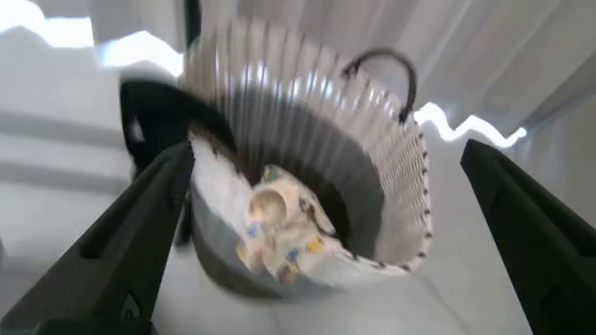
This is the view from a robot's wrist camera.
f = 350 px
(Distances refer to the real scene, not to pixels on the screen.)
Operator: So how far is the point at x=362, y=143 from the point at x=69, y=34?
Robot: Just about 103.8 cm.
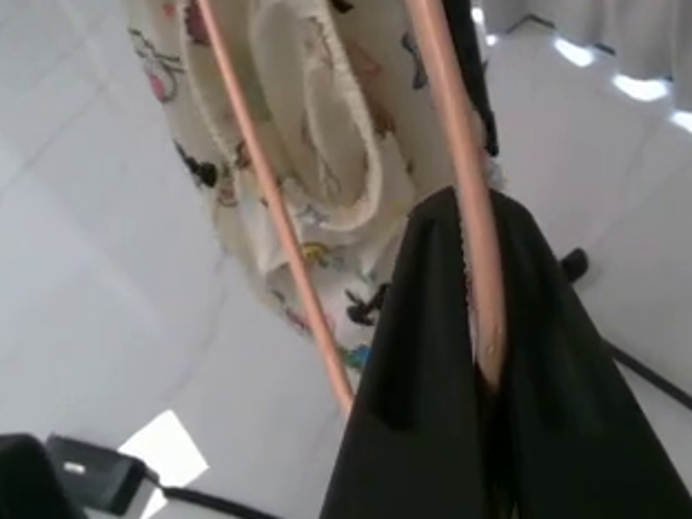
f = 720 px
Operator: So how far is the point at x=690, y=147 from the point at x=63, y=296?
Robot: Just about 138.0 cm.
